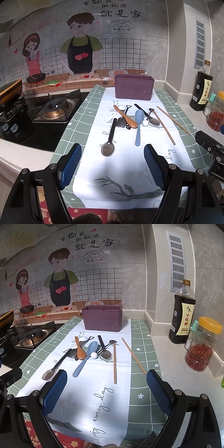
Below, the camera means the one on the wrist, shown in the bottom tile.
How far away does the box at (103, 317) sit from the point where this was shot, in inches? That's 19 inches.
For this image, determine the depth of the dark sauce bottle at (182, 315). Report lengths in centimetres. Roughly 32 centimetres.
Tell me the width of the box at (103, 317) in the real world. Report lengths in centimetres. Just about 19 centimetres.
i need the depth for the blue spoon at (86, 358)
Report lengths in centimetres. 34 centimetres.
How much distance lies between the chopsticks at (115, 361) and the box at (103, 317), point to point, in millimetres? I'd say 228 millimetres.
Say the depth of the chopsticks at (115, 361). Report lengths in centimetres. It's roughly 32 centimetres from the lens.
